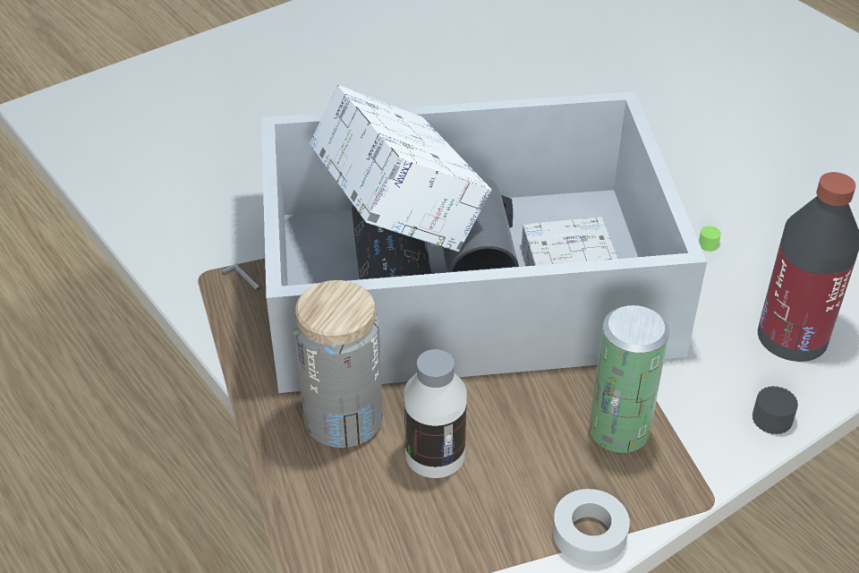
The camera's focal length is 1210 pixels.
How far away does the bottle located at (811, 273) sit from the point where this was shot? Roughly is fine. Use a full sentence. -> The scene depth at the bottle located at (811, 273) is 105 cm.
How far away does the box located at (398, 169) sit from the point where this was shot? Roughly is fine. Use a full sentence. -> The scene depth at the box located at (398, 169) is 103 cm.
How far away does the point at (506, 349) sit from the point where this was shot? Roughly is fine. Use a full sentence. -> The scene depth at the point at (506, 349) is 109 cm.
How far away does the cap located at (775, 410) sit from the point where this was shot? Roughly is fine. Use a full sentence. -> The scene depth at the cap located at (775, 410) is 105 cm.
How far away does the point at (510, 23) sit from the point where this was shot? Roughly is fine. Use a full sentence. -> The scene depth at the point at (510, 23) is 156 cm.
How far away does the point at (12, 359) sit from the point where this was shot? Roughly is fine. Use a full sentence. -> The scene depth at the point at (12, 359) is 218 cm.
